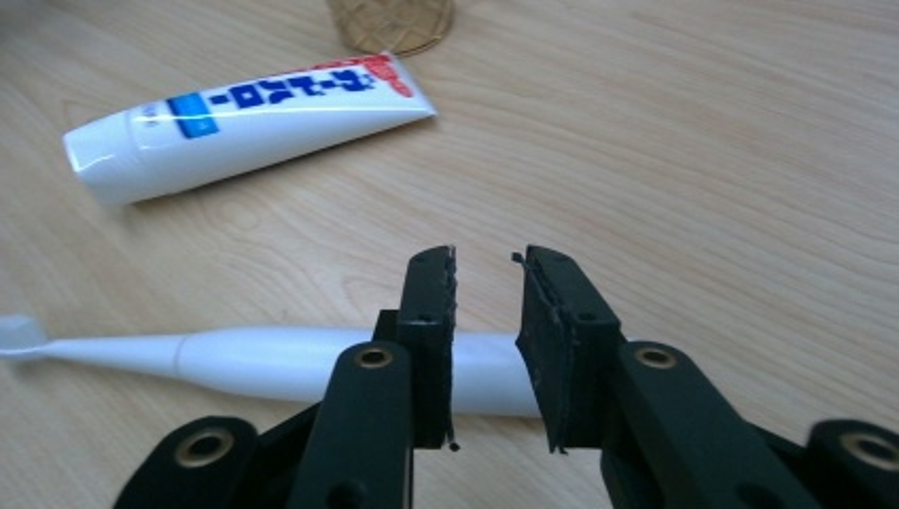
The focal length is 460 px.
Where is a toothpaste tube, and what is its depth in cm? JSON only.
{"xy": [177, 143], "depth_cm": 19.2}
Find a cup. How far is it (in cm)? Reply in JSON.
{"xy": [401, 26], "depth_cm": 24.4}
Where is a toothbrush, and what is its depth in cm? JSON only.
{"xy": [270, 363], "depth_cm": 15.1}
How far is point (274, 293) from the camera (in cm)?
18.3
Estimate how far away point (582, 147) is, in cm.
21.1
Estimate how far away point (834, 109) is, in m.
0.209
